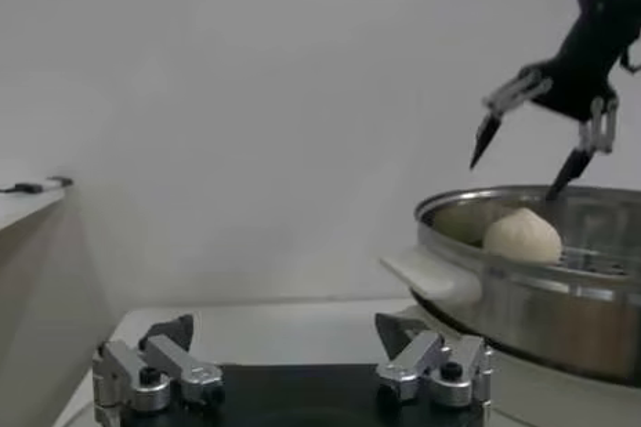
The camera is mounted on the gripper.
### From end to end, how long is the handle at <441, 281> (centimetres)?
roughly 7.8 cm

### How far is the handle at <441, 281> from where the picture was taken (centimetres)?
roughly 34.3 cm

